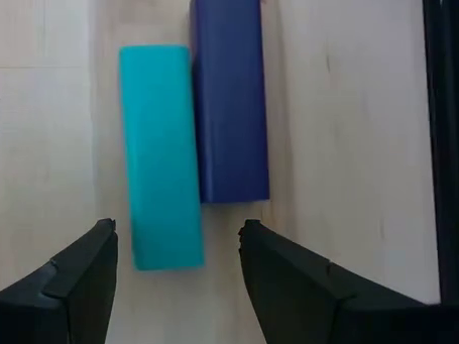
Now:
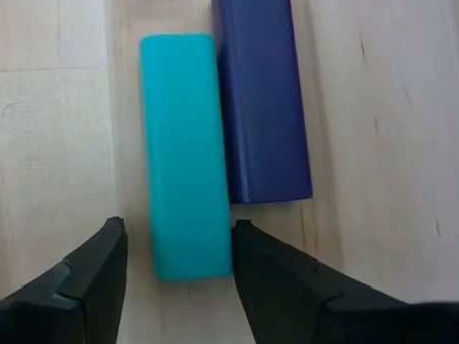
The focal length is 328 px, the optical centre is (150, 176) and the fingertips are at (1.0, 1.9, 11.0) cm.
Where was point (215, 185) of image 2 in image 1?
[184, 185]
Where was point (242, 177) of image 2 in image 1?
[208, 178]
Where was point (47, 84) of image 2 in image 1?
[33, 82]
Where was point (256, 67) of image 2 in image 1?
[226, 76]
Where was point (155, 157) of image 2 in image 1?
[131, 158]
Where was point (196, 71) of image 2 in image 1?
[170, 79]
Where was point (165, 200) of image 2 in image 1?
[140, 198]
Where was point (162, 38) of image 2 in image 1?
[139, 49]
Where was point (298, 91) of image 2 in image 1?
[262, 98]
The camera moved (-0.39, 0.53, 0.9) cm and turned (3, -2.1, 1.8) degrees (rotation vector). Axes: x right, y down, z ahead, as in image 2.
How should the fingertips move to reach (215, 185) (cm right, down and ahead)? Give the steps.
In image 1: (184, 185)
Lens distortion: small
With the camera's turn undone = (184, 185) rotated by (-3, 2.1, -1.8) degrees = (197, 201)
Shift in x = 197 - 215 = -18 px
Pixels from centre = 197 - 150 = 47 px
Depth = (focal length * move right - pixels from centre * move ahead) / shift = (328 * (-0.39) - 47 * 0.9) / (-18) = (-127.92 - 42.3) / (-18) = -170.22 / (-18) = 9.5 cm
Right of the camera = (x - centre x) * depth / focal length = (215 - 150) * 9.5 / 328 = 1.9 cm
Down from the camera = (y - centre y) * depth / focal length = (185 - 176) * 9.5 / 328 = 0.3 cm
From the fingertips = (right, down, depth) - fingertips = (1.9, 0.3, 9.5) - (1.0, 1.9, 11.0) = (0.9, -1.6, -1.5) cm
Between the fingers? no
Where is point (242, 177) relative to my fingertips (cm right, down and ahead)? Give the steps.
In image 1: (208, 178)
Lens distortion: small
With the camera's turn undone = (208, 178) rotated by (-3, 2.1, -1.8) degrees = (221, 193)
Shift in x = 221 - 242 = -21 px
Pixels from centre = 221 - 150 = 71 px
Depth = (focal length * move right - pixels from centre * move ahead) / shift = (328 * (-0.39) - 71 * 0.9) / (-21) = (-127.92 - 63.9) / (-21) = -191.82 / (-21) = 9.1 cm
Right of the camera = (x - centre x) * depth / focal length = (242 - 150) * 9.1 / 328 = 2.6 cm
Down from the camera = (y - centre y) * depth / focal length = (177 - 176) * 9.1 / 328 = 0.0 cm
From the fingertips = (right, down, depth) - fingertips = (2.6, 0.0, 9.1) - (1.0, 1.9, 11.0) = (1.6, -1.9, -1.9) cm
Between the fingers? no
